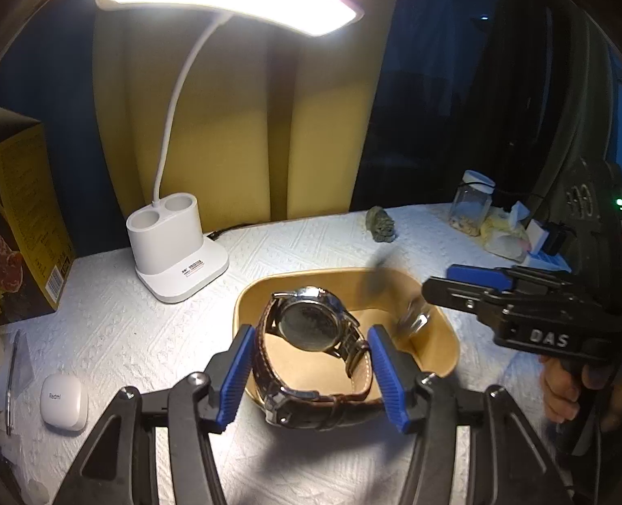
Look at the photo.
Query: Any idea how far the surface at column 451, row 160 is from the lamp @ column 178, row 256?
(A) 94.1 centimeters (B) 187.3 centimeters
Result: (A)
Query: What's the z-distance of the lamp @ column 178, row 256 from the camera?
(A) 26.0 centimeters (B) 7.4 centimeters (C) 13.9 centimeters
Result: (A)
Query: The surface at column 451, row 160 — depth?
(A) 205.4 centimeters (B) 330.6 centimeters (C) 127.6 centimeters (D) 79.3 centimeters
Result: (D)
Query: Distance of the surface at column 423, row 390 from the lens?
(A) 2.0 centimeters (B) 6.5 centimeters (C) 11.7 centimeters (D) 3.6 centimeters
Result: (B)
Query: From this vantage point, how far off is the surface at column 507, row 254?
(A) 51.6 centimeters (B) 36.0 centimeters
Result: (B)
Query: Looking from the camera, how much further away is the surface at column 146, row 277 than the surface at column 148, row 405?
(A) 9.3 centimeters (B) 17.8 centimeters
Result: (B)
